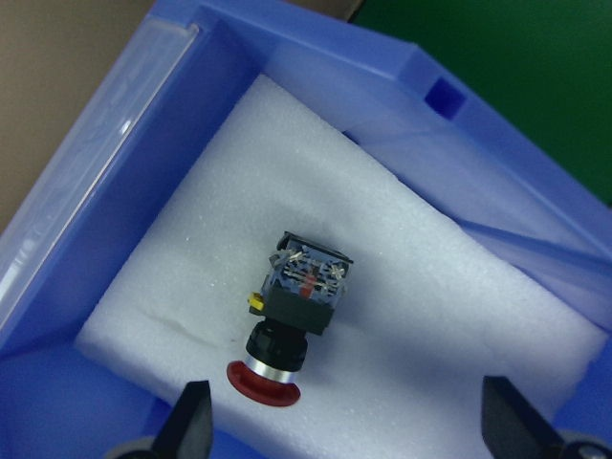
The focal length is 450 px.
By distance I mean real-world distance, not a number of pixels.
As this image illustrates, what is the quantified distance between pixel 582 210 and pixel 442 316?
0.147 m

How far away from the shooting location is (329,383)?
295mm

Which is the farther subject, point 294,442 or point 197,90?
point 294,442

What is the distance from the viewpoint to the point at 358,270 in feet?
0.927

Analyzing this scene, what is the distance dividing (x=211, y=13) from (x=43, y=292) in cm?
14.7

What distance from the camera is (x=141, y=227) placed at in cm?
25.2

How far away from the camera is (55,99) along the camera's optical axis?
0.246m

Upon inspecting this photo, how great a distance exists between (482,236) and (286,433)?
0.580 ft

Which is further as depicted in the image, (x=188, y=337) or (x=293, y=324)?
(x=188, y=337)

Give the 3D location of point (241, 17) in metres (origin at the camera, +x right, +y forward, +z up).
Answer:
(-0.030, 0.181, 0.086)

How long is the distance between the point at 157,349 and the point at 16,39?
7.45 inches

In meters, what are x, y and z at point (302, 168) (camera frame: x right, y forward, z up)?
(-0.007, 0.266, 0.036)

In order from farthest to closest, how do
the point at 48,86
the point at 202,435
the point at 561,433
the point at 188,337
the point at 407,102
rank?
the point at 188,337 > the point at 48,86 > the point at 407,102 > the point at 202,435 > the point at 561,433

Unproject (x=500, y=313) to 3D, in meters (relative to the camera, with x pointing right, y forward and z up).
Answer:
(0.125, 0.299, -0.056)

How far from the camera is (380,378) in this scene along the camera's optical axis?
29.9 centimetres

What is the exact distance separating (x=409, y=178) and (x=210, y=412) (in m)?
0.168

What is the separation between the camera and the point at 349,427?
0.993 feet

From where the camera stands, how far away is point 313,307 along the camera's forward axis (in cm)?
24.6

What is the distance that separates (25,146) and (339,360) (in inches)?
8.93

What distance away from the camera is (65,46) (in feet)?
0.784

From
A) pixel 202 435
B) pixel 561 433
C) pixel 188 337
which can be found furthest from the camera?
pixel 188 337

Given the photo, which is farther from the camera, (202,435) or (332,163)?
(332,163)

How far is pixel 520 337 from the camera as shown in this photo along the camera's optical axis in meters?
0.303
